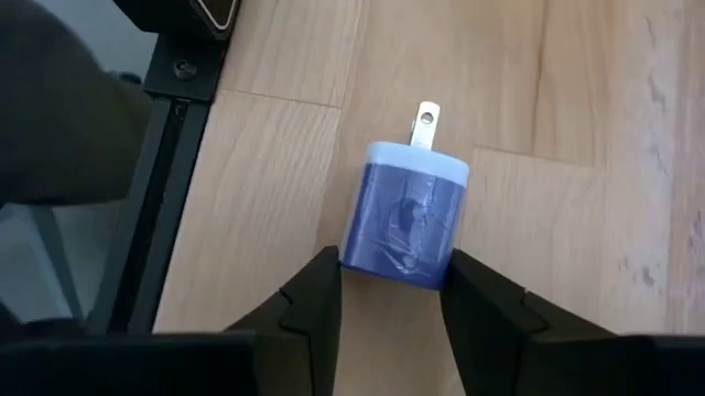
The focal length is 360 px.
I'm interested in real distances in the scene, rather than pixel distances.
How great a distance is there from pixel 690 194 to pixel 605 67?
0.05 m

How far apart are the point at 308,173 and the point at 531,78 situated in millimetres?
81

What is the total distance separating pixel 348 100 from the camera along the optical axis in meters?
0.12

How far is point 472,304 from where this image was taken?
79mm

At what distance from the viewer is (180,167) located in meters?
0.11

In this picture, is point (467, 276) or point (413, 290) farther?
point (413, 290)

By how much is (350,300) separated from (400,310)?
15mm

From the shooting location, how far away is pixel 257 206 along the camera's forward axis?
111 mm

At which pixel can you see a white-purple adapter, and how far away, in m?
[402, 220], 0.080 m

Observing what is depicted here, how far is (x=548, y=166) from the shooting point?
115mm

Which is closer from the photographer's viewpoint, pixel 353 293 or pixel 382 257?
pixel 382 257

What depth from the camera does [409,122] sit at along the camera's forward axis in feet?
0.38

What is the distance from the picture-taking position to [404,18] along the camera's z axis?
4.81 inches

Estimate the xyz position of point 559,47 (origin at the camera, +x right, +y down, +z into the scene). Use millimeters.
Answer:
(70, -52, 122)

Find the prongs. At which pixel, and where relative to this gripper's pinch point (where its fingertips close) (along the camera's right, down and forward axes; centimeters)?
(424,121), offset (1.2, -4.3, 0.4)

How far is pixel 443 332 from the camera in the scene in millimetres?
106

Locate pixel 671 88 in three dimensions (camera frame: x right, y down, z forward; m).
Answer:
(0.107, -0.038, 0.120)

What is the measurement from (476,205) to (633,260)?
5.2 centimetres
